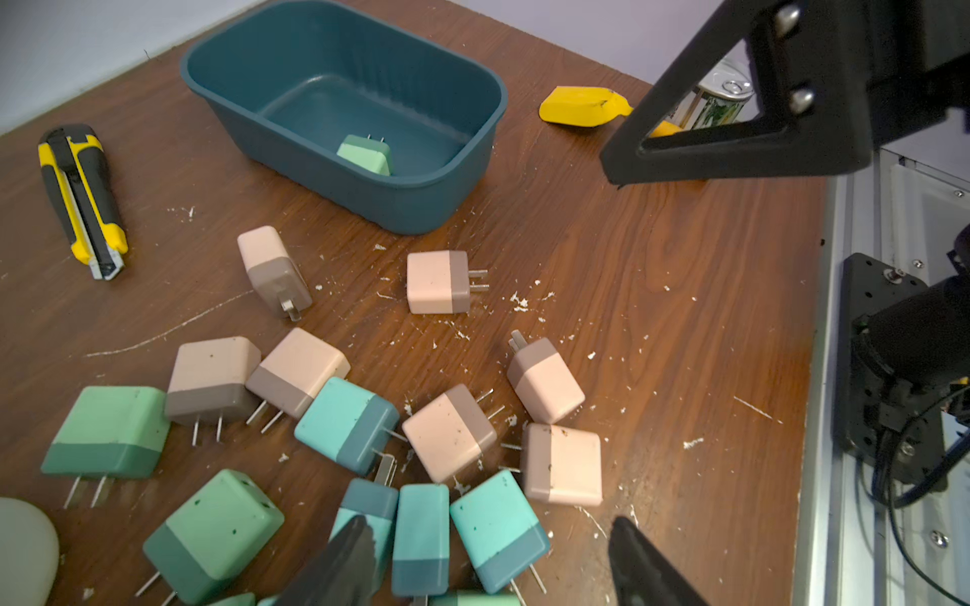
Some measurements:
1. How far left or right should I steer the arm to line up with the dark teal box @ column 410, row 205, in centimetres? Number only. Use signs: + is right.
-5.6
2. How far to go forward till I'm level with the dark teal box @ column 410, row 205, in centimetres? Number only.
20.5
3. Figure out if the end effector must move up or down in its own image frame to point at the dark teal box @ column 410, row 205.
up
